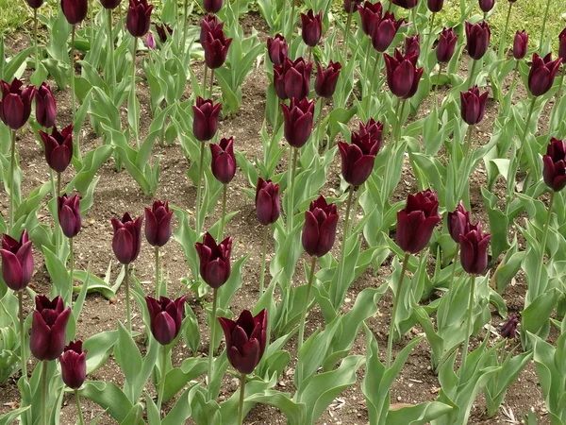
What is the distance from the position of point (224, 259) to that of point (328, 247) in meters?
0.28

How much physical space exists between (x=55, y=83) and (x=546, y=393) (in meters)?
2.97

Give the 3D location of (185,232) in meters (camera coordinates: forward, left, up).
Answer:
(3.32, 0.34, -0.07)

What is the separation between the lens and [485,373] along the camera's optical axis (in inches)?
107

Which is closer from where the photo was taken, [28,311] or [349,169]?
[349,169]

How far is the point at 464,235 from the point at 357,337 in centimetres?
90

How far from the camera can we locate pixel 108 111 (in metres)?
4.02

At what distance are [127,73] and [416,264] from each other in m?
1.70

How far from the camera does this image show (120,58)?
4.42 metres

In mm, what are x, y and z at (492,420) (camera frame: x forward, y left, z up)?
(2967, -661, -655)

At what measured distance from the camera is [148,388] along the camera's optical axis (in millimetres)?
2941

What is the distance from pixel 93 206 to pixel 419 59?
6.17ft

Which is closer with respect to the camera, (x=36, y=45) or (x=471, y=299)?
(x=471, y=299)

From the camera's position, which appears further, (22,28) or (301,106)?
(22,28)

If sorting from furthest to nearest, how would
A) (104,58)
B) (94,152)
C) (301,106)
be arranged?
1. (104,58)
2. (94,152)
3. (301,106)

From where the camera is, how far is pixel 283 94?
10.9ft

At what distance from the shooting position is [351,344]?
116 inches

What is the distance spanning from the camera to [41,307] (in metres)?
2.14

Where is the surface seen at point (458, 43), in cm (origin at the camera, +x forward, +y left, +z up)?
(525, -98, 94)

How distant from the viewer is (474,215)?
13.2 feet

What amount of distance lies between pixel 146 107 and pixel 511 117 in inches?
68.0

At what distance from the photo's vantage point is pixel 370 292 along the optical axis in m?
2.98

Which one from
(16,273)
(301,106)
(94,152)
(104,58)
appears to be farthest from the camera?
(104,58)
